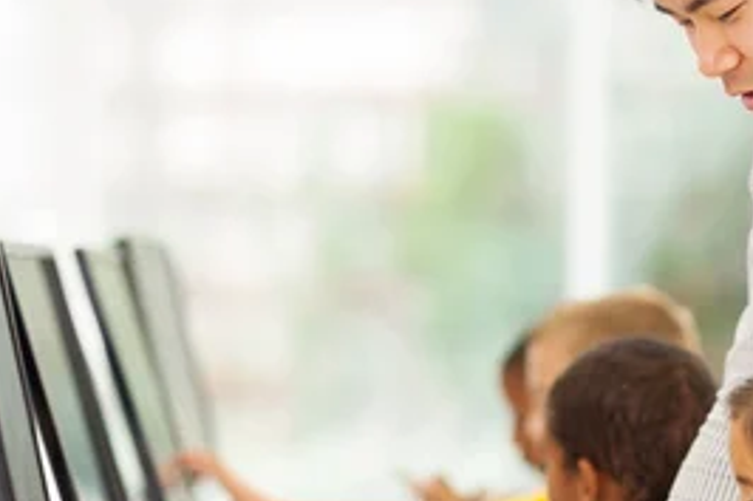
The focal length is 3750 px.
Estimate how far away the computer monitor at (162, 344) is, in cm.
419.5
